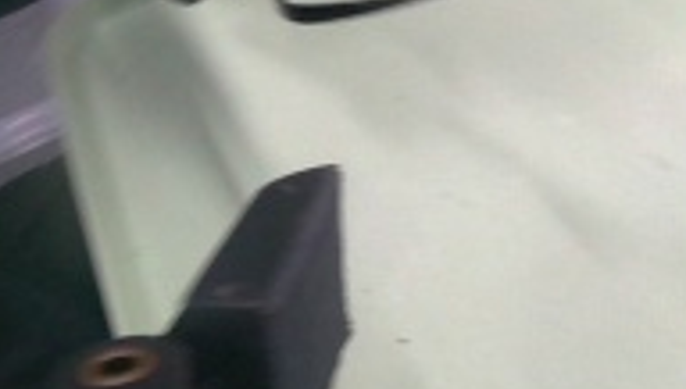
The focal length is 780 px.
Find the distance between the point at (552, 58) and the point at (648, 333). In millimetres, please. Roughly is fine. Just the number. -> 118
Find the distance between the point at (216, 226) and the point at (523, 16). In millimetres, please. Roughly is fine. Just the number. -> 144
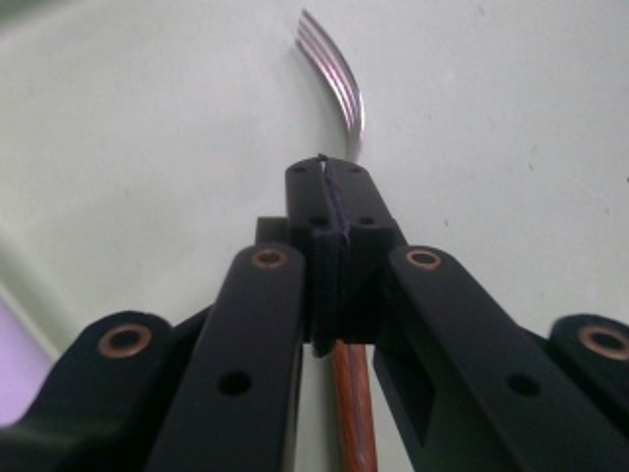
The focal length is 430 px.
Find the distance between the fork located at (339, 79) and the point at (474, 286). In millimetres, please. Roughly is fine. Just the number. -> 111
Find the distance between the point at (181, 107) and the point at (376, 118). In millimetres, please. Roughly is fine. Just the number. -> 72
